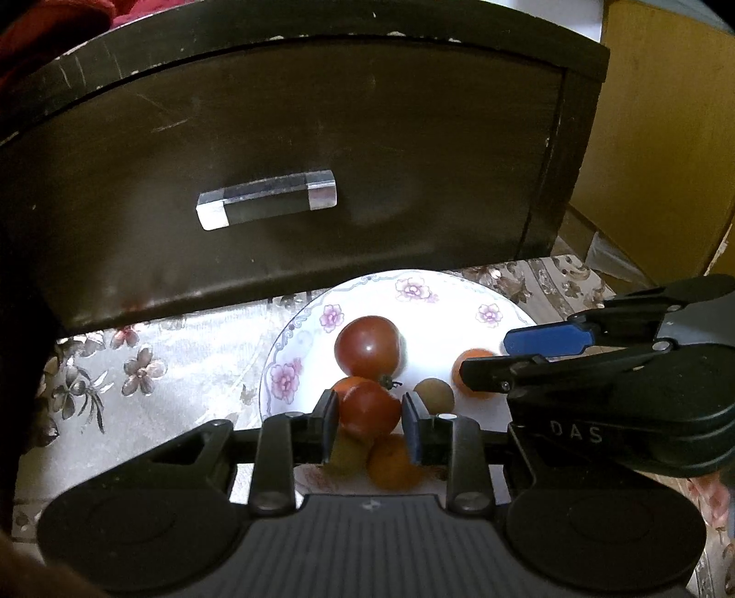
Q: Depth estimate for pixel (417,417), please.
a. 1.6 inches b. 4.5 inches c. 2.7 inches
A: b
Q: What distance is there between pixel (228,219) and pixel (473,361)?
a. 13.0 inches b. 3.4 inches c. 25.4 inches d. 6.6 inches
A: d
Q: Which is closer to where the photo was taken from, pixel (473,361) or pixel (381,230)?
a. pixel (473,361) b. pixel (381,230)
A: a
Q: How distant is pixel (381,230) from pixel (593,364)?
a. 23.5 inches b. 4.3 inches c. 7.6 inches d. 13.4 inches
A: c
Q: Could you estimate how far pixel (96,285) is from the camera?
a. 4.1 inches b. 8.3 inches
A: b
Q: How far does the camera sit from pixel (593,364)?
a. 3.7 inches b. 1.8 inches
A: a
Q: Range to pixel (228,219)?
a. 15.6 inches b. 7.7 inches
A: b
Q: distance from camera to pixel (178,365)?
a. 8.8 inches b. 1.9 inches c. 4.1 inches d. 0.9 inches
A: a
